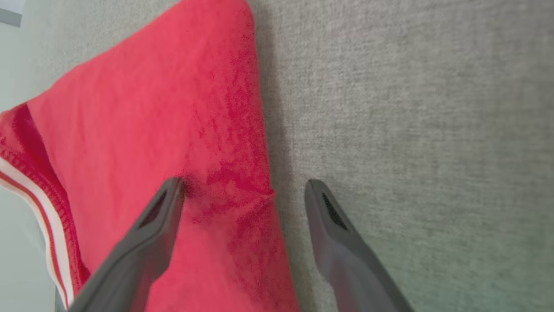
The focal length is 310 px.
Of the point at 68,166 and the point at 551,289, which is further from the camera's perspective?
the point at 68,166

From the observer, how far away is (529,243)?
77mm

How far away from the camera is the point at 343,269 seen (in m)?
0.08

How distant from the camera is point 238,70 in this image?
107mm

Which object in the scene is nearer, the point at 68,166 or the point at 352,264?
the point at 352,264

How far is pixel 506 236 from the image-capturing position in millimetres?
80

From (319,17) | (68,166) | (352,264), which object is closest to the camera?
(352,264)

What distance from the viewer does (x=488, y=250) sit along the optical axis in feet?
0.27

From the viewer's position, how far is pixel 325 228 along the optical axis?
0.280 feet

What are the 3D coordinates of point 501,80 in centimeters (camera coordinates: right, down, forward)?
(5.6, -1.9, 8.0)

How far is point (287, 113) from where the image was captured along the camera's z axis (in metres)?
0.12

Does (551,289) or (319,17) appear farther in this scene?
(319,17)

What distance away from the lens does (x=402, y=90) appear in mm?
92

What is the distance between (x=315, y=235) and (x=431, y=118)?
1.83 inches

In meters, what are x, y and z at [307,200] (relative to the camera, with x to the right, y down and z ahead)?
(0.010, 0.015, 0.103)

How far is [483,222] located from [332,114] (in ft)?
0.17

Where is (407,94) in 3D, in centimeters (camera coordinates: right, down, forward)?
(3.8, -1.8, 9.2)

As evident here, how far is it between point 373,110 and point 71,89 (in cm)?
17.3

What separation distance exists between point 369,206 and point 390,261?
17mm

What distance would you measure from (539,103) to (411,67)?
0.03 metres

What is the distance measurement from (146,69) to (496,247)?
0.14 meters

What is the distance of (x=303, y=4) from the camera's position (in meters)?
0.11

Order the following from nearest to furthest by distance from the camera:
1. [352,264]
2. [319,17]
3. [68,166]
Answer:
1. [352,264]
2. [319,17]
3. [68,166]
